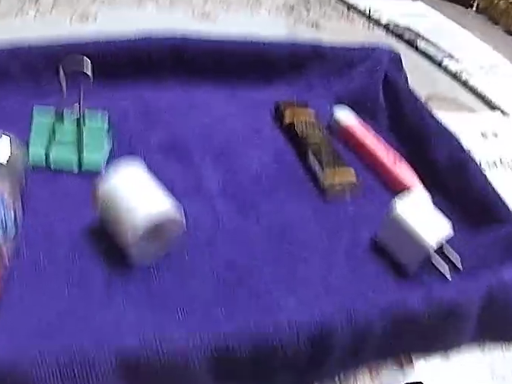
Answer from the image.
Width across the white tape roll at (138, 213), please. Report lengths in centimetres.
Just about 3.0 centimeters.

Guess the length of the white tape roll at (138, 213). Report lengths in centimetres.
Best guess, 4.3 centimeters.

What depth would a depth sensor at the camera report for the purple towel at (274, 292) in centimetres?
20.1 centimeters or so.

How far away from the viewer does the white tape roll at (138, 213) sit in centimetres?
Looks like 18.6 centimeters.

